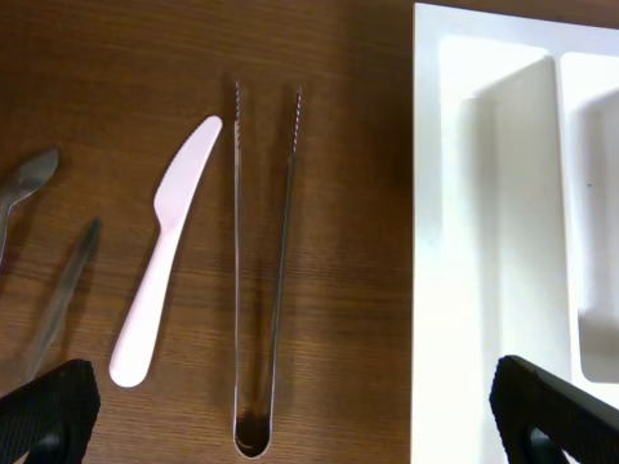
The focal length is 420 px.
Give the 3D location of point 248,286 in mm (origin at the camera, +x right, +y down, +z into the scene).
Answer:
(-38, 34, 258)

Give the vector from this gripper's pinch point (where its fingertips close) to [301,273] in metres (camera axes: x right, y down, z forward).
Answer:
(-0.002, -0.008, 0.169)

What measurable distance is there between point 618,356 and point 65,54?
1.345 feet

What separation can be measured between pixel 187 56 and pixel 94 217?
12.4 cm

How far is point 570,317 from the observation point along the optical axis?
0.762 feet

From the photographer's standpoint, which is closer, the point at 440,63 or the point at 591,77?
the point at 440,63

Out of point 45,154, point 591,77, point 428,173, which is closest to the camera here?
point 428,173

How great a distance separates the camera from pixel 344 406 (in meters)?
0.253

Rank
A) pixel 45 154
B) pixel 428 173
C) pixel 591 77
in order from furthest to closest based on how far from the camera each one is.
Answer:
pixel 591 77
pixel 45 154
pixel 428 173

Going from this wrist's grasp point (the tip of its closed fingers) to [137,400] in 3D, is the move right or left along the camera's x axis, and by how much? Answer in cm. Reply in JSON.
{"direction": "left", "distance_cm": 9.6}

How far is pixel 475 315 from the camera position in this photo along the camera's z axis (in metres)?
0.276

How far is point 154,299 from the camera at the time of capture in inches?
9.64

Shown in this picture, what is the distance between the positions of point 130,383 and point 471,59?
0.285 metres

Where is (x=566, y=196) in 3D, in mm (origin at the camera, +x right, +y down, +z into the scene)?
(148, -20, 244)

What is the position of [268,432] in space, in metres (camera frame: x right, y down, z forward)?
(-0.024, 0.118, 0.244)

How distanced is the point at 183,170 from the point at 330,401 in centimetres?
16.9

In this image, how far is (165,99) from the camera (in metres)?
0.272

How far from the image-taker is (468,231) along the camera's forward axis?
28.5 cm

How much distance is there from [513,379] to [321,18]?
0.282 meters

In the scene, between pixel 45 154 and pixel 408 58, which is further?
pixel 408 58

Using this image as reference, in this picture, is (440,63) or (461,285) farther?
(461,285)

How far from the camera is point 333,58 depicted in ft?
0.967

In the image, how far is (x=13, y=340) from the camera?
0.765 feet

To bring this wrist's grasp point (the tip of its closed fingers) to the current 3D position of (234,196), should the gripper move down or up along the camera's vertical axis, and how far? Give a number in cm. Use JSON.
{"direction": "up", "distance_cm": 5.7}

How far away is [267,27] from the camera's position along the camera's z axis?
0.292 meters

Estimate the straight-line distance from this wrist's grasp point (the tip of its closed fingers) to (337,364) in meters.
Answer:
0.170

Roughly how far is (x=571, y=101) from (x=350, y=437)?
27.7 centimetres
